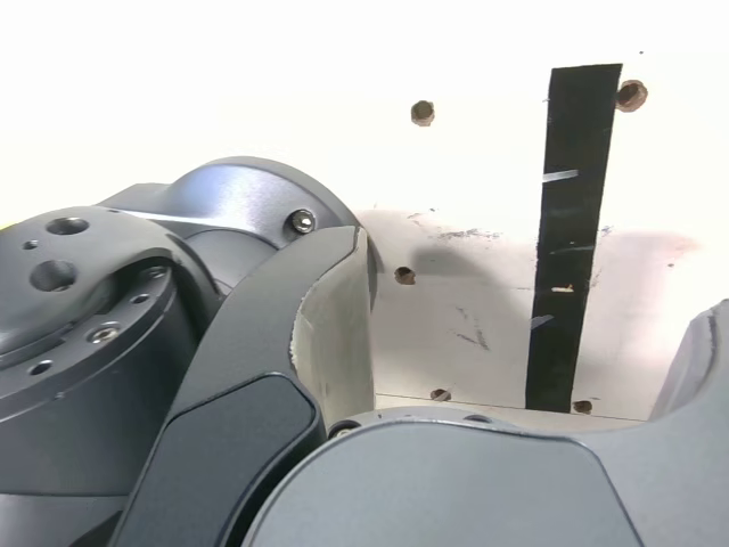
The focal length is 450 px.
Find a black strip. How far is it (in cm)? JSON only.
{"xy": [573, 233], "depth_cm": 16.4}
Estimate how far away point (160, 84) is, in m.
0.17
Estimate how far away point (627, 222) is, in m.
0.16
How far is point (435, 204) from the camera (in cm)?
17.1
